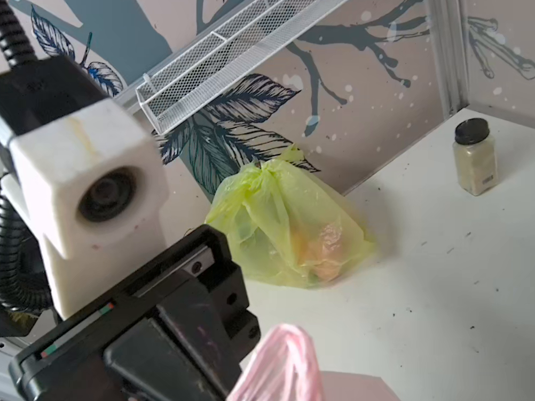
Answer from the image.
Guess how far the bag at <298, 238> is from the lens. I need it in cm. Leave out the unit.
57.2

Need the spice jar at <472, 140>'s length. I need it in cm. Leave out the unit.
11.1

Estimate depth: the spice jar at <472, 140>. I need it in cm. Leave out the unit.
51.8

